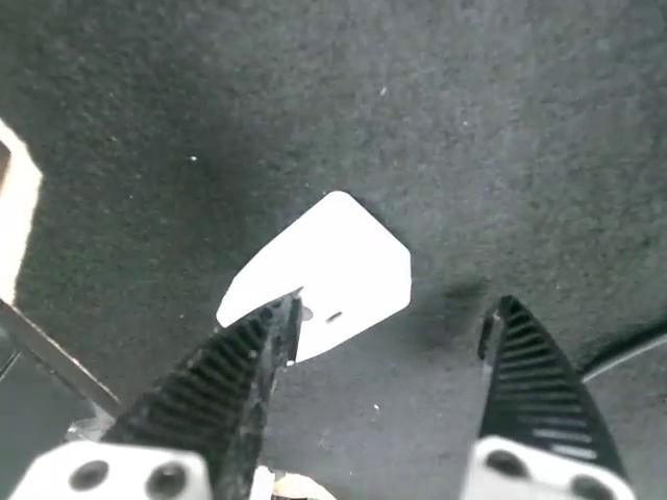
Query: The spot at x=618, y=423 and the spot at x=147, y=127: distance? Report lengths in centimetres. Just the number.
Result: 17.3
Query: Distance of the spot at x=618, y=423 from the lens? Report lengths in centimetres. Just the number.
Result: 16.1
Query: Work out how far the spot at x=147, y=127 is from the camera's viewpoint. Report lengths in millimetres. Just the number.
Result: 106
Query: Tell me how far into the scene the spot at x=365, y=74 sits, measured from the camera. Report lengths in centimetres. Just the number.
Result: 9.3
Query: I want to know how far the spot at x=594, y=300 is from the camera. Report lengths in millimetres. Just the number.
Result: 126
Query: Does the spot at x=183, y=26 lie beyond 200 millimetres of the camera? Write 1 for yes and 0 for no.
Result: 0
